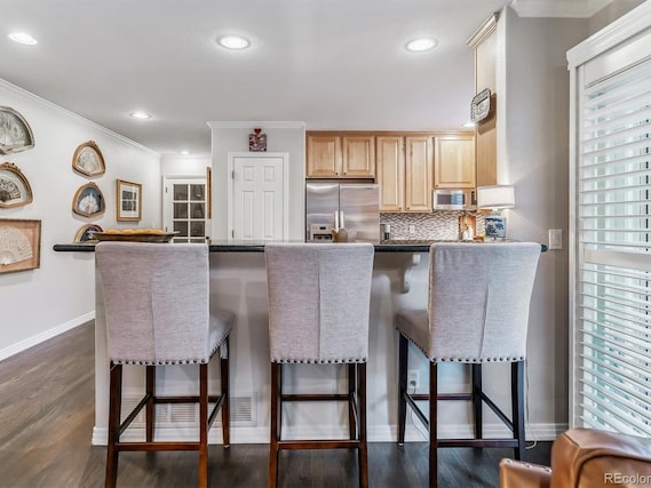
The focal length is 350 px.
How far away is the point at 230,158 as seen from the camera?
428 cm

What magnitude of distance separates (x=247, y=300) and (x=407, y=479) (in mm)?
1153

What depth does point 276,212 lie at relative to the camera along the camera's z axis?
4347mm

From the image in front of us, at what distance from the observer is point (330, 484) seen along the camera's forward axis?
1626mm

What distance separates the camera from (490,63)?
2.17m

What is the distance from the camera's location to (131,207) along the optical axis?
5.10 meters

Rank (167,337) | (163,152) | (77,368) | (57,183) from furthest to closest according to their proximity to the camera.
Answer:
(163,152) → (57,183) → (77,368) → (167,337)

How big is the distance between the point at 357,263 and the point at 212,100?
9.20ft

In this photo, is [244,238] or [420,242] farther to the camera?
[244,238]

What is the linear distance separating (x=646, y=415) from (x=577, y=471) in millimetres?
1372

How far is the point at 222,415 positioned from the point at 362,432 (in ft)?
2.62

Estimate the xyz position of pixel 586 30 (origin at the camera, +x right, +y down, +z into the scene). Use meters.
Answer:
(1.44, -1.18, 2.02)

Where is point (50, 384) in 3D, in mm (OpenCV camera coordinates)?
(-2025, 1037, 2537)

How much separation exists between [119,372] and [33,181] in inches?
113

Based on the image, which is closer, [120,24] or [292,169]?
[120,24]

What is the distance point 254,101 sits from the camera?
137 inches

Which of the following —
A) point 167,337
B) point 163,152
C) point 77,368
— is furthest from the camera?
point 163,152

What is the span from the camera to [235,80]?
297 cm

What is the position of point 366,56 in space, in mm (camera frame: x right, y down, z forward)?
(294, -1360, 2586)

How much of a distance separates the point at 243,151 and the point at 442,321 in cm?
350

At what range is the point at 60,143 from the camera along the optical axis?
365cm

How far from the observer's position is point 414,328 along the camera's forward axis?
5.35 feet

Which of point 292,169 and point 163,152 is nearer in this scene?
point 292,169
